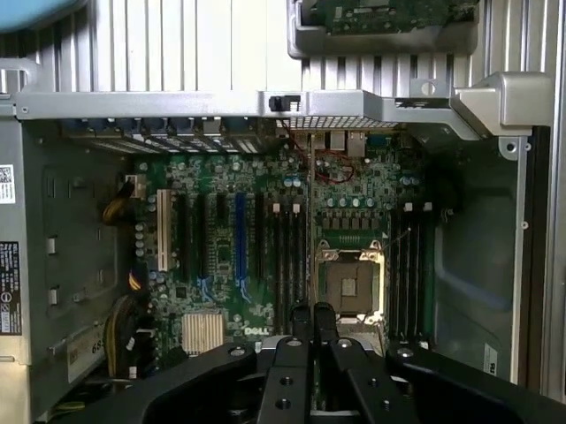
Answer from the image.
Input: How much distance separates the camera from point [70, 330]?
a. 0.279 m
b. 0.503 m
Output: a
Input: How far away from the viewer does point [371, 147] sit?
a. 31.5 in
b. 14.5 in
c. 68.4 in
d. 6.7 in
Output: b
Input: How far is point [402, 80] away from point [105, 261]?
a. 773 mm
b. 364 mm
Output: b
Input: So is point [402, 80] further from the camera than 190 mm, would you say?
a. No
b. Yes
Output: b
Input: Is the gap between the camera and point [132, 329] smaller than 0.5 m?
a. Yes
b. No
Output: a
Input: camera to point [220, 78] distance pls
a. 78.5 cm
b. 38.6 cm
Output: b
